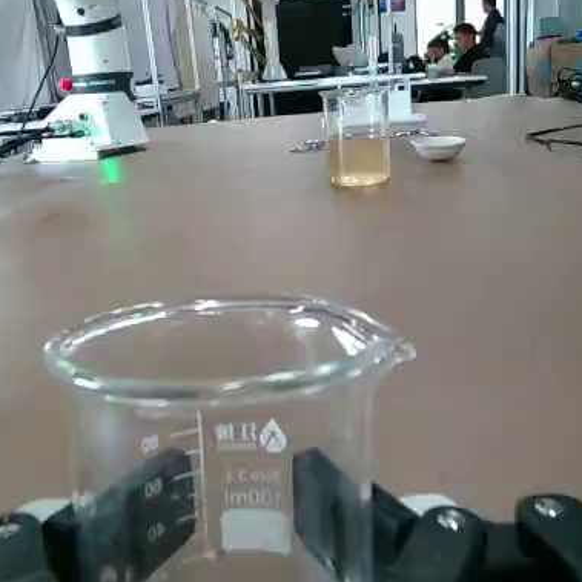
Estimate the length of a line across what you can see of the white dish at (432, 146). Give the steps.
Physical size ≈ 5.7 cm
Opposite edges: (415, 148), (462, 148)
Size in pixels = 462 − 415 = 47 px
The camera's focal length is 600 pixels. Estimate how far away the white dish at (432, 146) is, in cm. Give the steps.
Depth = focal length × physical size / size in pixels = 600 × 5.7 / 47 = 72.8 cm
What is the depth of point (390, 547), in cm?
9.5
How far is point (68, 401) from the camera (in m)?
0.25
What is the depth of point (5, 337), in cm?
32.3
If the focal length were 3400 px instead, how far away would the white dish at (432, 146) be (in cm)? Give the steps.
Depth = focal length × physical size / size in pixels = 3400 × 5.7 / 47 = 412.3 cm
